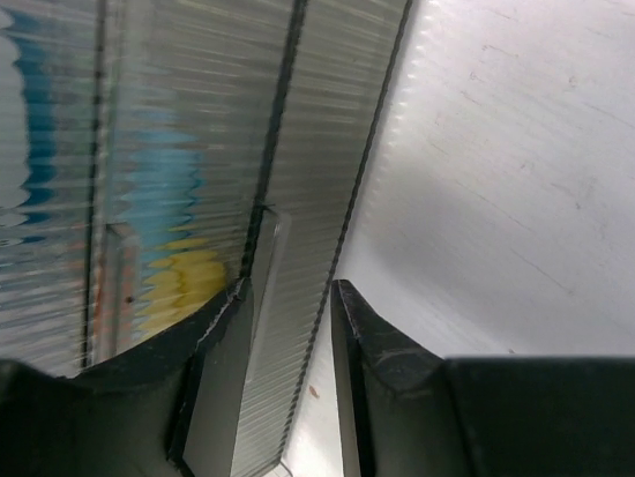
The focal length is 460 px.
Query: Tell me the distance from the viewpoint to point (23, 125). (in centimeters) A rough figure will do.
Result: 9 centimeters
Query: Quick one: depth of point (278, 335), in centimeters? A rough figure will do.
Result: 19 centimeters
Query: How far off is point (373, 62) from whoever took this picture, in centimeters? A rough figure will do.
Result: 15 centimeters
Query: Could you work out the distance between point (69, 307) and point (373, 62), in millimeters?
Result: 119 millimeters
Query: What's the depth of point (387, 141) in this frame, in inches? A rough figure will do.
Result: 7 inches
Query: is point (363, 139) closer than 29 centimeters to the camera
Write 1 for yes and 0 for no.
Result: 1
